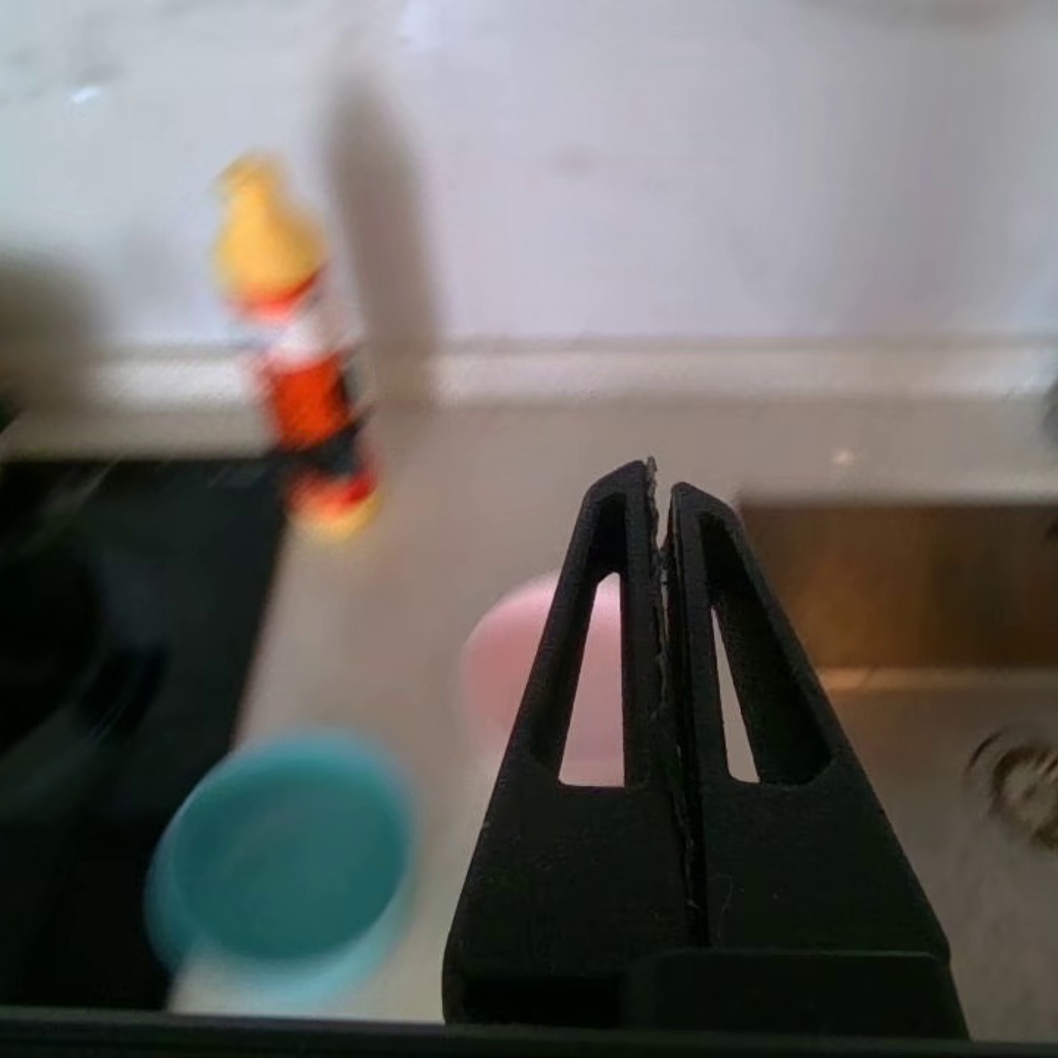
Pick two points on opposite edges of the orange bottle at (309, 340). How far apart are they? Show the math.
True size ≈ 5.2 cm
Edges: (258, 356), (350, 328)
Apparent size = sqrt((350 - 258)^2 + (356 - 328)^2) = 96 px
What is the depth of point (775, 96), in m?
0.534
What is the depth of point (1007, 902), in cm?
66.3
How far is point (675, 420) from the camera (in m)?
0.680
